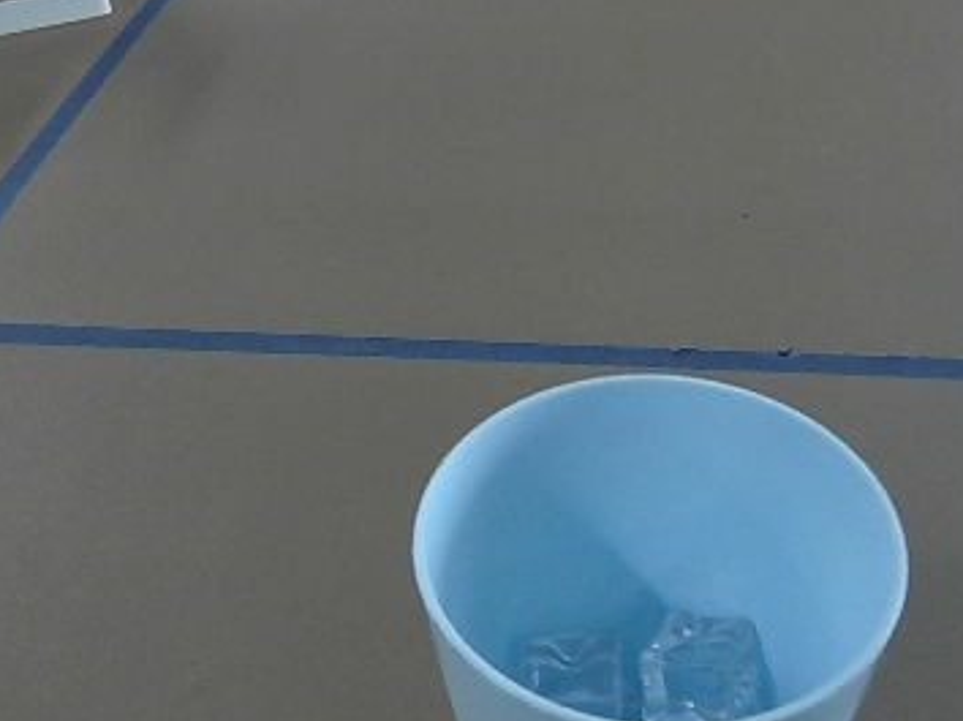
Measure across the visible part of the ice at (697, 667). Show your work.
Real size ≈ 2.4 cm
Edge pixels: (640, 667), (765, 667)
Apparent size = 765 - 640 = 125 px
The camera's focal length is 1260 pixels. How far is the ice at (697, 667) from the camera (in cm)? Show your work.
Depth = focal length · real size / apparent size = 1260 · 2.4 / 125 = 24.2 cm
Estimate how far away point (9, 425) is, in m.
0.350
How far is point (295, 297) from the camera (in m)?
0.397
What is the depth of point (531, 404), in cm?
22.0
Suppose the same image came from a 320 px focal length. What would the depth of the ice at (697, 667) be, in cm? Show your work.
Depth = focal length · real size / apparent size = 320 · 2.4 / 125 = 6.1 cm
